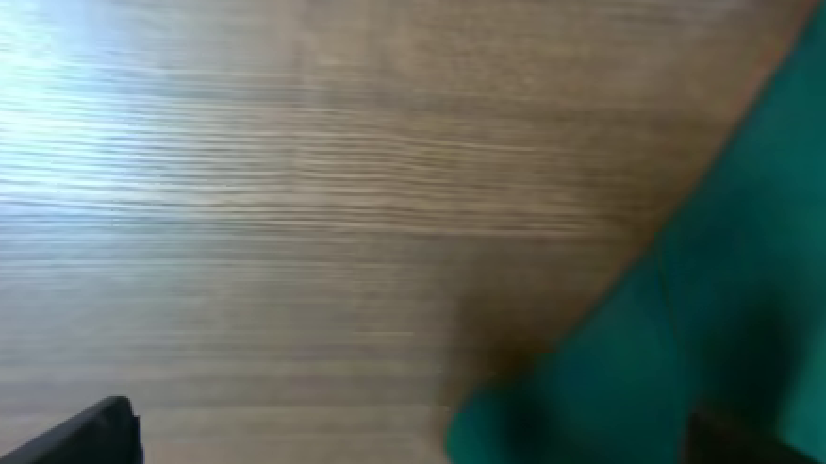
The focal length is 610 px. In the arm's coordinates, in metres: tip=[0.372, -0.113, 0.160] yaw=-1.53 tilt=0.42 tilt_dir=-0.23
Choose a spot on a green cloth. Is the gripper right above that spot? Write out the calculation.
Green cloth: at (809, 310)
Going straight down, the gripper lands at: (363, 265)
Offset right in the picture ≈ 0.195 m
Offset up in the picture ≈ -0.018 m
Picture right, in the arm's axes = (cos(yaw), sin(yaw)) = (cos(-1.53), sin(-1.53)) = (0.041, -0.999)
Picture up, in the arm's axes = (-sin(yaw), cos(yaw)) = (0.999, 0.041)
Move = offset right × picture right + offset up × picture up = 0.195 × (0.041, -0.999) + (-0.018) × (0.999, 0.041) = (-0.010, -0.196) m
Target = tip + move = (0.372, -0.113) + (-0.010, -0.196) = (0.362, -0.309) m
Distance to move = √((-0.010)² + (-0.196)²) = 0.196 m
Lined up (within 0.02 m)? 0.196 ≥ 0.02, so no
